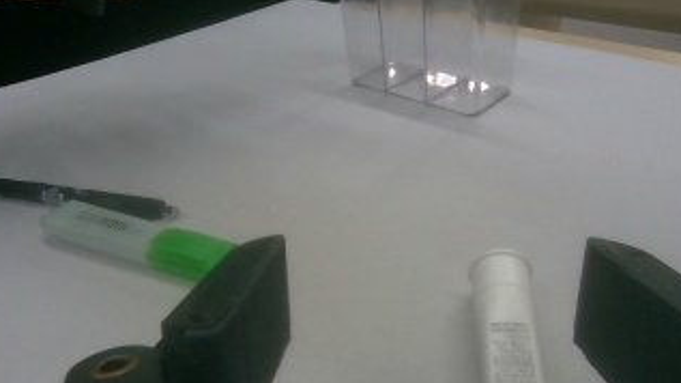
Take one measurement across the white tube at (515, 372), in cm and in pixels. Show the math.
True size ≈ 1.8 cm
Opposite edges: (484, 376), (539, 370)
Size in pixels = √((539 − 484)² + (376 − 370)²) = 55 px
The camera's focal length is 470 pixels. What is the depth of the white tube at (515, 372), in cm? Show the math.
Distance from the camera = focal length × true size ÷ size in pixels = 470 × 1.8 ÷ 55 = 15.4 cm
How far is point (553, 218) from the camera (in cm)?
24.9
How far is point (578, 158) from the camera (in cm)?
29.2
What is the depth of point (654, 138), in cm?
30.5
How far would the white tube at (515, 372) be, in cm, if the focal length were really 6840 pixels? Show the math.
Distance from the camera = focal length × true size ÷ size in pixels = 6840 × 1.8 ÷ 55 = 223.9 cm
